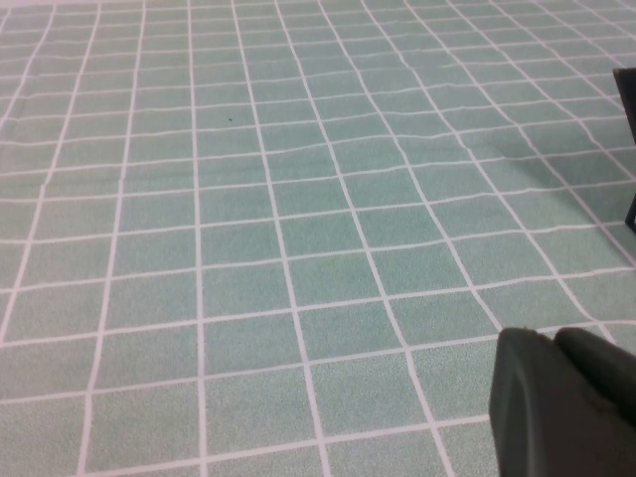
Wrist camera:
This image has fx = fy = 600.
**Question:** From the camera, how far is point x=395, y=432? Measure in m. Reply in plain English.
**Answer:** In this image, the depth of point x=395, y=432 is roughly 0.253 m.

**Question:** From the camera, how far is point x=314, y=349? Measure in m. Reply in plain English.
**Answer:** In this image, the depth of point x=314, y=349 is roughly 0.288 m.

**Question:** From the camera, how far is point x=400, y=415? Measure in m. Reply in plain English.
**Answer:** In this image, the depth of point x=400, y=415 is roughly 0.259 m.

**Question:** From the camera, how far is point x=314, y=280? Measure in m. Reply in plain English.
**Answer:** In this image, the depth of point x=314, y=280 is roughly 0.325 m.

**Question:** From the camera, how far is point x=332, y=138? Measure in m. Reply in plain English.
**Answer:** In this image, the depth of point x=332, y=138 is roughly 0.444 m.

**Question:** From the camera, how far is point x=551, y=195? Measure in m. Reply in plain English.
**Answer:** In this image, the depth of point x=551, y=195 is roughly 0.386 m.

